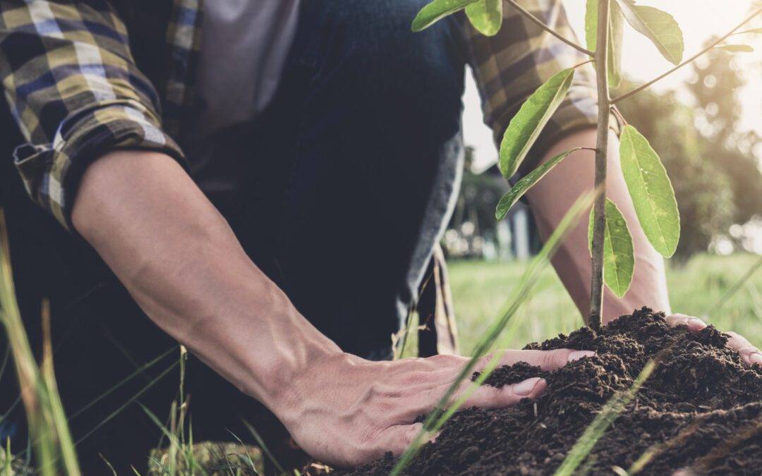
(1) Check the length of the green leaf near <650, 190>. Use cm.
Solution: 8.5
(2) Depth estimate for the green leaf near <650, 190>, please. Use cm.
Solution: 57.7
